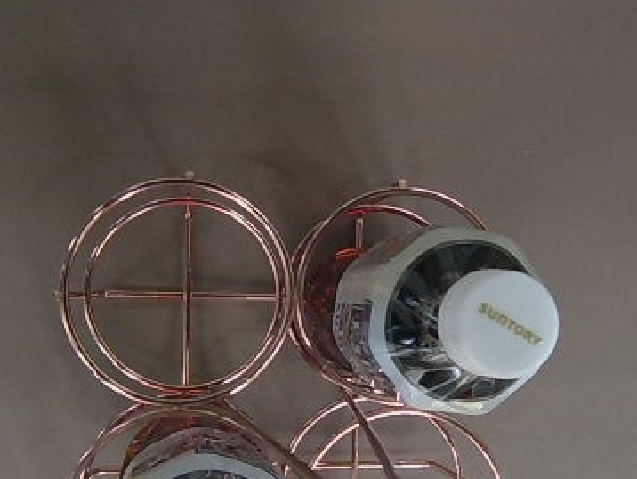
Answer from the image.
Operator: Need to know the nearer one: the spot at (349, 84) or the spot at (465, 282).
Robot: spot at (465, 282)
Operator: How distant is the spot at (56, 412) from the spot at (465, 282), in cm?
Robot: 27.6
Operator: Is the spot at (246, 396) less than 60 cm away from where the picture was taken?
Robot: yes
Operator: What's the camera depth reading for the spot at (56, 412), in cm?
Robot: 42.4
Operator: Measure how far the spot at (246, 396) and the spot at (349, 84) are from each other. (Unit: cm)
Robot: 17.2
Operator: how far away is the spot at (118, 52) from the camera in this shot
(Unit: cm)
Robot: 42.5
